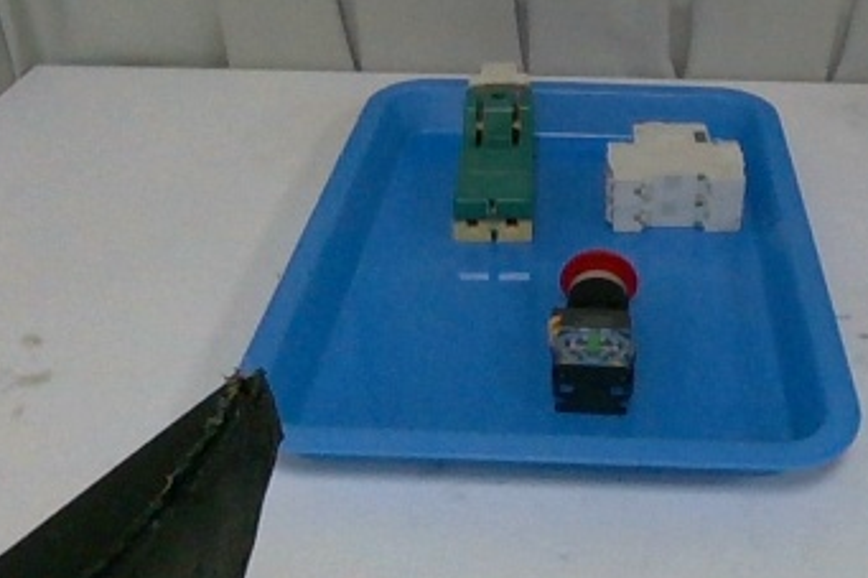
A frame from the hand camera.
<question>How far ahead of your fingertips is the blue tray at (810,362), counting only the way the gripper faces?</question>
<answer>28.1 centimeters</answer>
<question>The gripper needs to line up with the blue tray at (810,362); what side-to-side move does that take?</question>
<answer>Right: 9.8 centimeters</answer>
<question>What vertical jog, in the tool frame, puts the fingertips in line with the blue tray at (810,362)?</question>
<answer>Down: 23.8 centimeters</answer>
